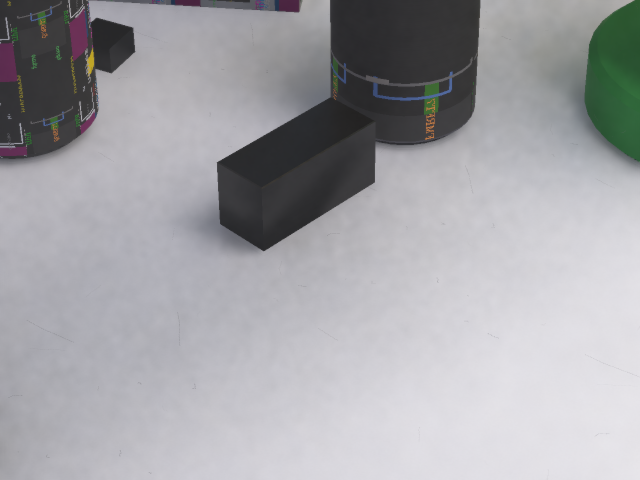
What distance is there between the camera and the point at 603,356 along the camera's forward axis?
799mm

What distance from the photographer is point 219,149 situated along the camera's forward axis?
92.3cm

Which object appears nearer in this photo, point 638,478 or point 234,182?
point 638,478

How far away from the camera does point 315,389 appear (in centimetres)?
78.4

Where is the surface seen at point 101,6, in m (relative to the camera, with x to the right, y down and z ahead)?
(-0.122, -0.131, 1.032)

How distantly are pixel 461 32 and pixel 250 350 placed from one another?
199 mm

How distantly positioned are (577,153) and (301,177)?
0.152 metres

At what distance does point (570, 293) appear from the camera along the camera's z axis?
0.832 metres

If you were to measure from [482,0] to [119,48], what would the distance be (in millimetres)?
208

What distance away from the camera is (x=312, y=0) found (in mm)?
1035

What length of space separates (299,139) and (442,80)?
84 mm

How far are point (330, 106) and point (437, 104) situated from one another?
0.188 feet

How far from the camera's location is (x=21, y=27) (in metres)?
0.866

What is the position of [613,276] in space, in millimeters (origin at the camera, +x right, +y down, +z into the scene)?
(134, 17, 841)

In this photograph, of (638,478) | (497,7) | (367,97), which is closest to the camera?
(638,478)

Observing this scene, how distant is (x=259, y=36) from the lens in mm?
1006

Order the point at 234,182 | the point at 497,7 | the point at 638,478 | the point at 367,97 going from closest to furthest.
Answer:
the point at 638,478 → the point at 234,182 → the point at 367,97 → the point at 497,7

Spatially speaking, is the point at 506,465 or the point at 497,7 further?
the point at 497,7

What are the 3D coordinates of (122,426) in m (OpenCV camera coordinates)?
(-0.082, 0.078, 0.767)

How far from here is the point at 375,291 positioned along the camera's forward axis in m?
0.835

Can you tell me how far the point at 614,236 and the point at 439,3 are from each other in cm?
13.7

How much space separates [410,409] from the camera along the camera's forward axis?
774 mm

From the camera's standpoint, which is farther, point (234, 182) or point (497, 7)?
point (497, 7)
